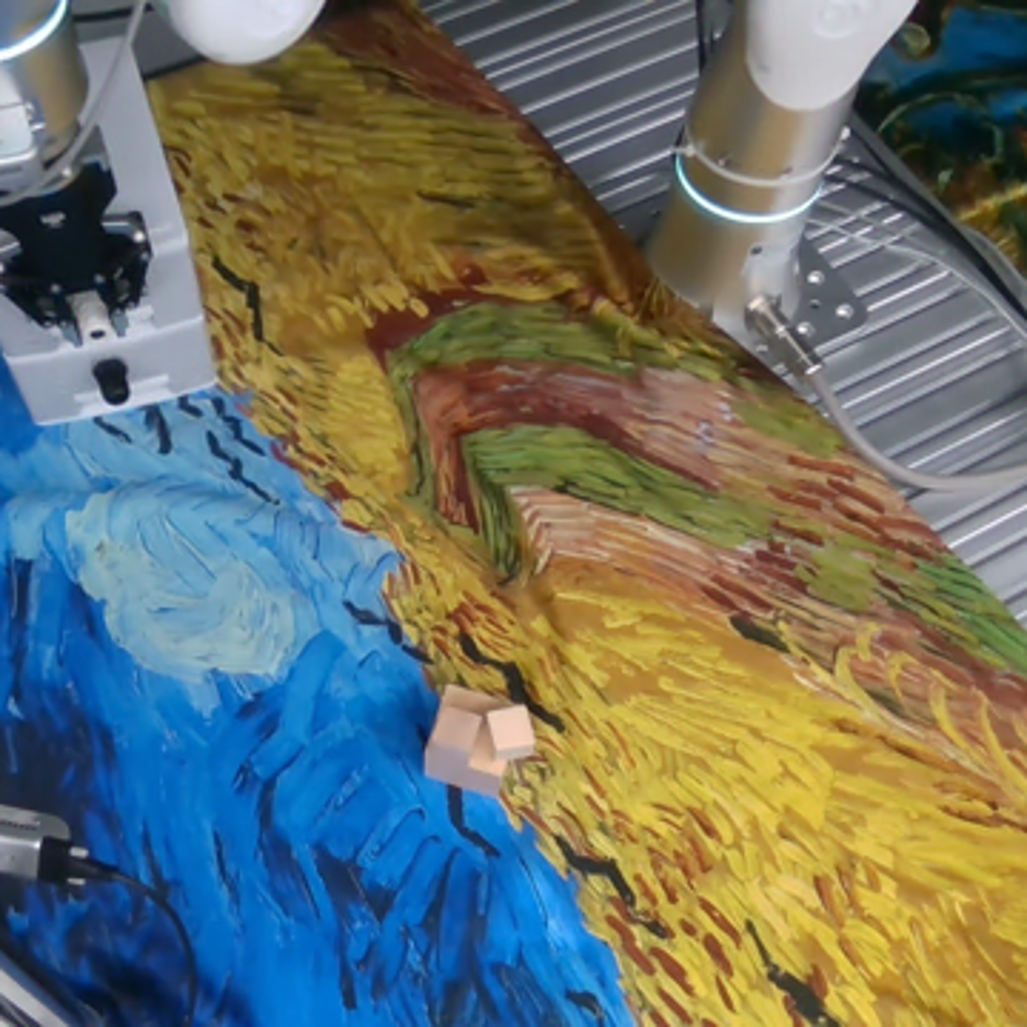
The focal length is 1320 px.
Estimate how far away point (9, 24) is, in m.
0.735
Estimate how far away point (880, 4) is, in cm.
90.3
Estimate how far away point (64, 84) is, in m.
0.796
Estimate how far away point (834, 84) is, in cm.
97.0
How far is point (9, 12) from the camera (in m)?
0.729
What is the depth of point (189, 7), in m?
0.676
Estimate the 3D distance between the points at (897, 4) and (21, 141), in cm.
59.5
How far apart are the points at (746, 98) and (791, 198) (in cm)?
11.5
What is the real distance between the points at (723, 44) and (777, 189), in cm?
12.8
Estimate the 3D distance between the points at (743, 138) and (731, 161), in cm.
2.7
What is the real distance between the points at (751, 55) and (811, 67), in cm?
4.4
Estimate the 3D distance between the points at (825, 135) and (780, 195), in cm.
6.3
